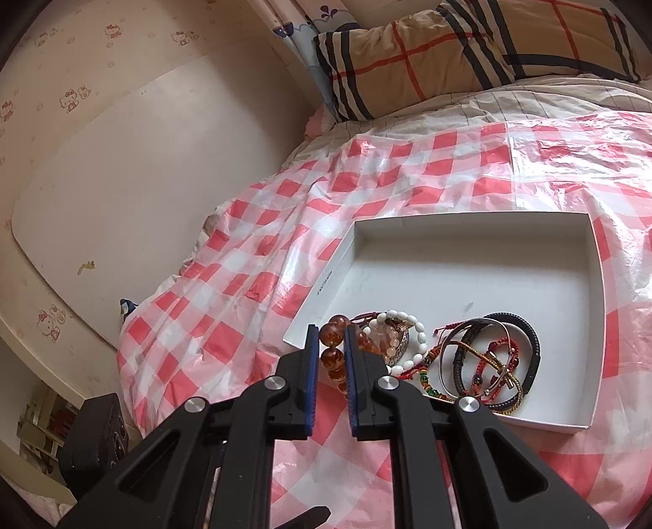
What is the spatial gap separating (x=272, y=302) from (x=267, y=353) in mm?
78

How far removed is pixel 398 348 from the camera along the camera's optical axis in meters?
0.21

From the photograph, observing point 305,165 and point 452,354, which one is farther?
point 305,165

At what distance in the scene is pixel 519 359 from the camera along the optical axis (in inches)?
5.86

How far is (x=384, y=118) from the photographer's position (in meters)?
0.77

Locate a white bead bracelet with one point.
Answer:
(410,337)

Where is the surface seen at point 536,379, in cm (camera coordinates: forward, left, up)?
(13.0, -15.7, -8.5)

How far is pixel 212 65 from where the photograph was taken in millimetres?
762

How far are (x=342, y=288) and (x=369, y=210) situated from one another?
190 millimetres

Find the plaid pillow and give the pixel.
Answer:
(469, 47)

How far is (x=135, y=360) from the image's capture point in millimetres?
451

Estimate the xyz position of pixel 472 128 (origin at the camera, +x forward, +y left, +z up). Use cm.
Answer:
(44.0, -31.7, 30.0)

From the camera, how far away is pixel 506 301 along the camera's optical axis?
187mm

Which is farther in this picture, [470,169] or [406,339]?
[470,169]

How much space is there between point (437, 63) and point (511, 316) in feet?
2.52

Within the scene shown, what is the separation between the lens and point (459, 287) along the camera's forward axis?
228mm

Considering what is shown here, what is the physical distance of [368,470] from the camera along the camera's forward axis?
0.501 feet

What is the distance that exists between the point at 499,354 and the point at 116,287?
93.6 centimetres

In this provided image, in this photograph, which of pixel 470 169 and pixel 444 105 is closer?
pixel 470 169
